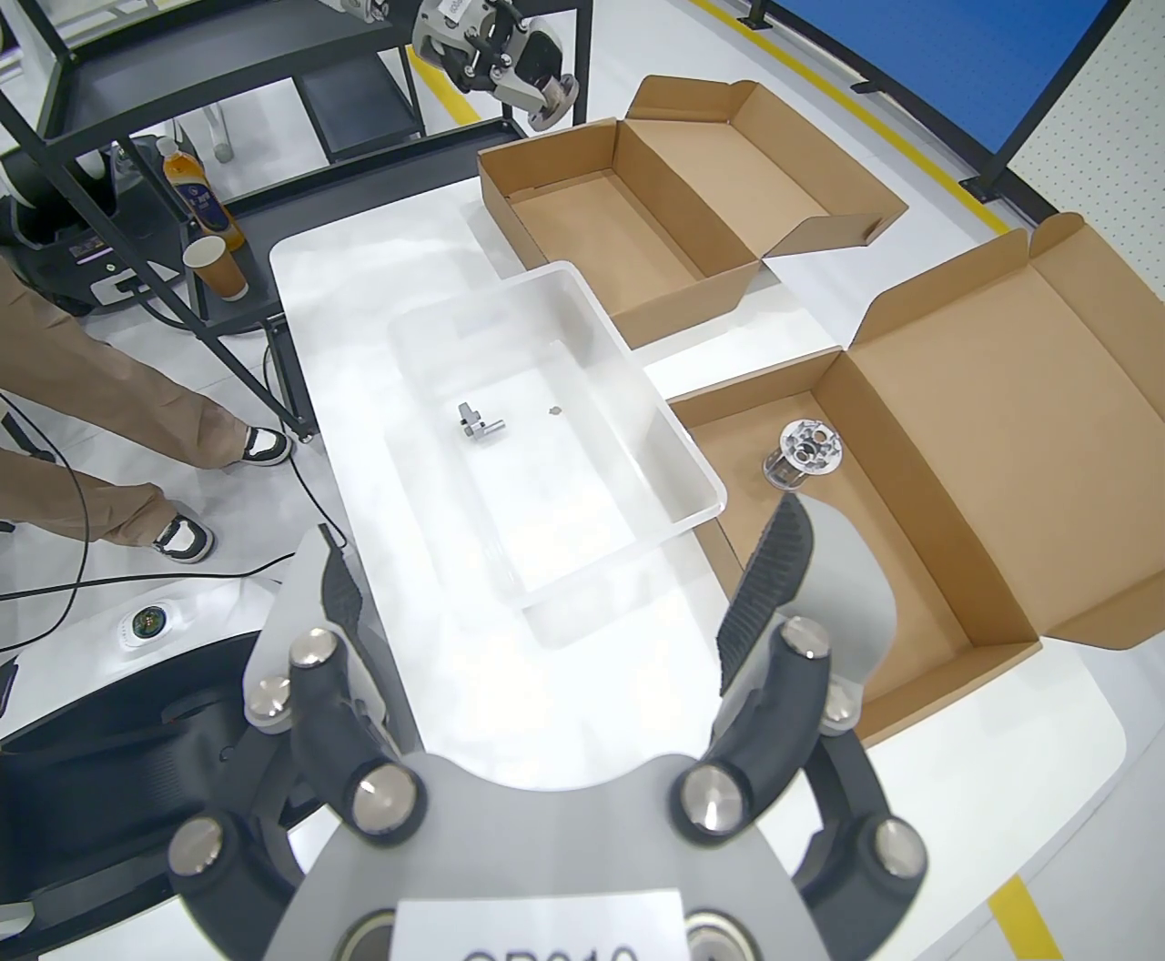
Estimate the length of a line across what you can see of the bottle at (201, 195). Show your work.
True size: about 22.5 cm
Edges: (159, 139), (239, 247)
Apparent size = sqrt((239 - 159)^2 + (247 - 139)^2) = 134 px
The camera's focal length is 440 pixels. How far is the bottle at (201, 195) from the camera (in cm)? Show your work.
Depth = focal length * true size / apparent size = 440 * 22.5 / 134 = 73.9 cm
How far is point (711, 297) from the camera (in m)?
0.504
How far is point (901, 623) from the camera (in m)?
0.396
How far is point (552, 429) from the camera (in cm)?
46.9
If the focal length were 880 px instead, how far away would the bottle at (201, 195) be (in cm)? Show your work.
Depth = focal length * true size / apparent size = 880 * 22.5 / 134 = 147.8 cm
